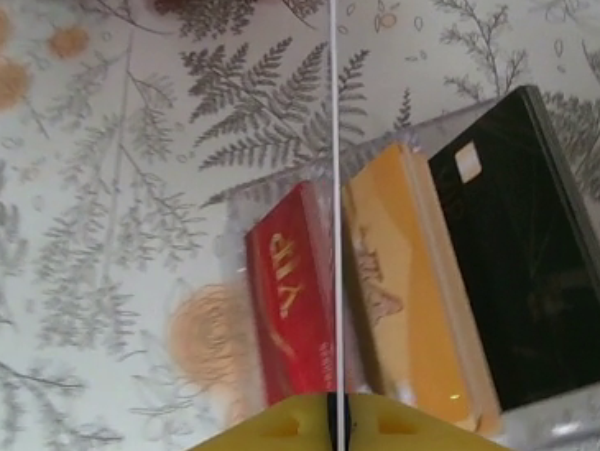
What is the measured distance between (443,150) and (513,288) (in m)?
0.053

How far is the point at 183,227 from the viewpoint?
10.86 inches

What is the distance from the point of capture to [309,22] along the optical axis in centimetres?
30.2

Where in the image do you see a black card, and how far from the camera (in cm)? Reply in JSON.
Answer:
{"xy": [540, 251], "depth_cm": 17.9}

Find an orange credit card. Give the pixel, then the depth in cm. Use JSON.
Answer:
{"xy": [400, 267], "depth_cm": 19.7}

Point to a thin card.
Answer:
(336, 185)

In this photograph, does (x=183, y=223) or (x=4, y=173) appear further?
(x=4, y=173)

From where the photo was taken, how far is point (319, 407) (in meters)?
0.087

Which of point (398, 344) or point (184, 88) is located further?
point (184, 88)

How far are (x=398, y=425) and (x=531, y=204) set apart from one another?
11.9 centimetres

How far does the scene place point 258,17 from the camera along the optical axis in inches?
12.15

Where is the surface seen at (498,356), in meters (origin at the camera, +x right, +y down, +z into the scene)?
(0.058, 0.038, 0.187)

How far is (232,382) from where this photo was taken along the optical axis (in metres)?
0.248

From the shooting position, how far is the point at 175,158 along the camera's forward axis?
0.948 feet

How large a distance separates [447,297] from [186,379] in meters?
0.117

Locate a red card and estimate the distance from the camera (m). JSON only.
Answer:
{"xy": [291, 283], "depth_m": 0.219}

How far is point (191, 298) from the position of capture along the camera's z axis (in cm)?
26.4

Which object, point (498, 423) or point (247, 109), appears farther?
point (247, 109)

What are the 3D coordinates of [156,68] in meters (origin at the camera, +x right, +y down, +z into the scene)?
(-0.069, -0.076, 0.310)

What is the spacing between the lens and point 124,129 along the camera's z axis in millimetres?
300

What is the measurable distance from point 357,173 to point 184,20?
15.1 centimetres
